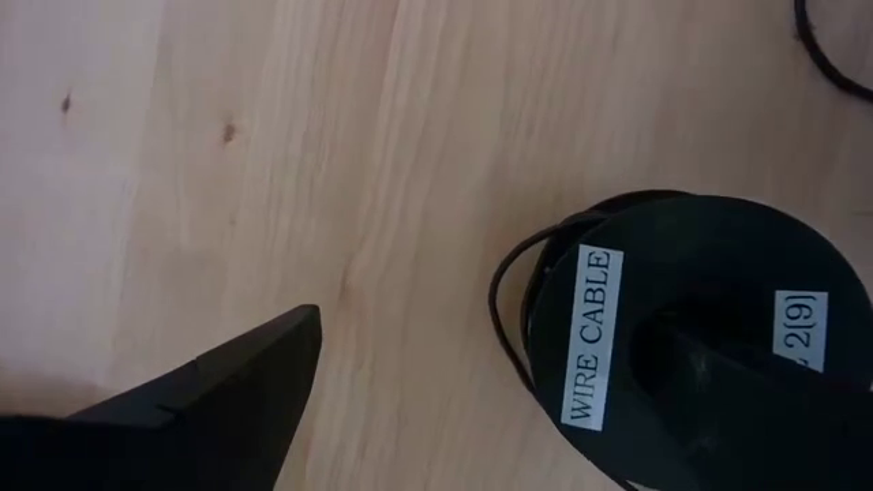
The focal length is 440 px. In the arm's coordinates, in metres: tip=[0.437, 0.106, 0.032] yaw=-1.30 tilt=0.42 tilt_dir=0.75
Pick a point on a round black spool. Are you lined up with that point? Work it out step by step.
Round black spool: at (682, 340)
Going straight down, the gripper lands at: (491, 313)
Offset right in the picture: about 0.042 m
Offset up in the picture: about 0.000 m
Picture right, in the arm's axes = (cos(yaw), sin(yaw)) = (cos(-1.30), sin(-1.30)) = (0.267, -0.964)
Picture up, in the arm's axes = (-sin(yaw), cos(yaw)) = (0.964, 0.267)
Move = offset right * picture right + offset up * picture up = 0.042 * (0.267, -0.964) + 0.000 * (0.964, 0.267) = (0.011, -0.040) m
New position = tip + move = (0.437, 0.106) + (0.011, -0.040) = (0.448, 0.066) m
Length of the move = sqrt(0.011^2 + (-0.040)^2) = 0.041 m
Lined up (within 0.02 m)? 0.041 >= 0.02, so no
